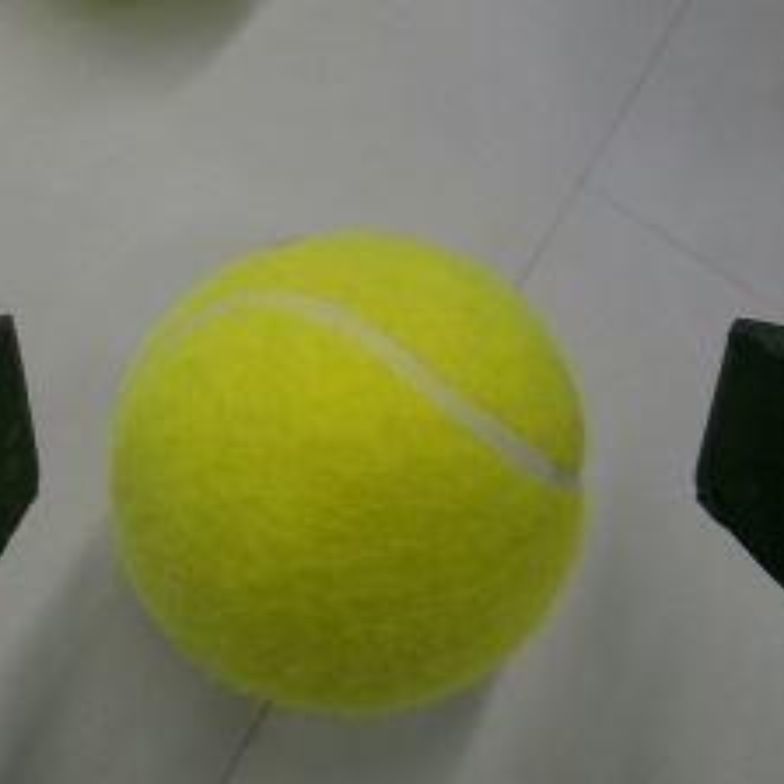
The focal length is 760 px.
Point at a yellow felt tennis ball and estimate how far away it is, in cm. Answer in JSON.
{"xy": [348, 428], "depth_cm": 7.8}
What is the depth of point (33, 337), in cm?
14.2
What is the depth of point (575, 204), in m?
0.18
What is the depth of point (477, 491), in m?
0.08
